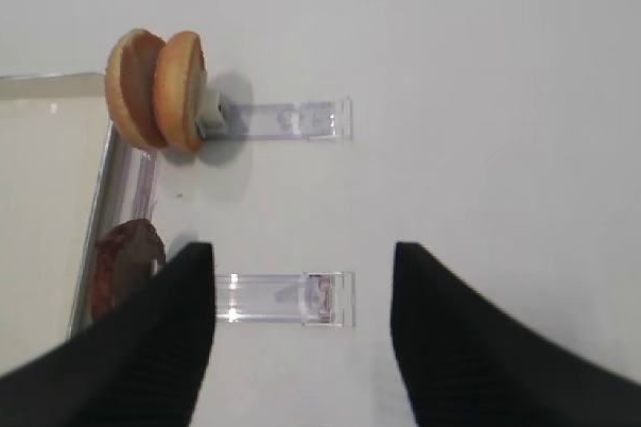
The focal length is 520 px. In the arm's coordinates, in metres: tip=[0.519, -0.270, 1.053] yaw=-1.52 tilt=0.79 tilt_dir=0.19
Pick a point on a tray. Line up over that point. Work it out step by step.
Tray: pixel (36, 186)
Spot straight below the gripper: (354, 350)
Gap right in the picture ≈ -0.261 m
Gap up in the picture ≈ 0.132 m
Picture right, in the arm's axes = (cos(yaw), sin(yaw)) = (cos(-1.52), sin(-1.52)) = (0.051, -0.999)
Picture up, in the arm's axes = (-sin(yaw), cos(yaw)) = (0.999, 0.051)
Move = gap right · picture right + gap up · picture up = -0.261 · (0.051, -0.999) + 0.132 · (0.999, 0.051) = (0.119, 0.267) m
Target = tip + move = (0.519, -0.270) + (0.119, 0.267) = (0.638, -0.003) m
Length of the move = √(0.119² + 0.267²) = 0.292 m
Lined up before the move (within 0.02 m)? 0.292 ≥ 0.02, so no
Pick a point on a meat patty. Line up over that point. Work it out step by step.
Meat patty: pixel (124, 266)
Spot straight below the gripper: (354, 350)
Gap right in the picture ≈ -0.136 m
Gap up in the picture ≈ 0.046 m
Picture right, in the arm's axes = (cos(yaw), sin(yaw)) = (cos(-1.52), sin(-1.52)) = (0.051, -0.999)
Picture up, in the arm's axes = (-sin(yaw), cos(yaw)) = (0.999, 0.051)
Move = gap right · picture right + gap up · picture up = -0.136 · (0.051, -0.999) + 0.046 · (0.999, 0.051) = (0.039, 0.138) m
Target = tip + move = (0.519, -0.270) + (0.039, 0.138) = (0.558, -0.132) m
Length of the move = √(0.039² + 0.138²) = 0.143 m
Lined up before the move (within 0.02 m)? 0.143 ≥ 0.02, so no
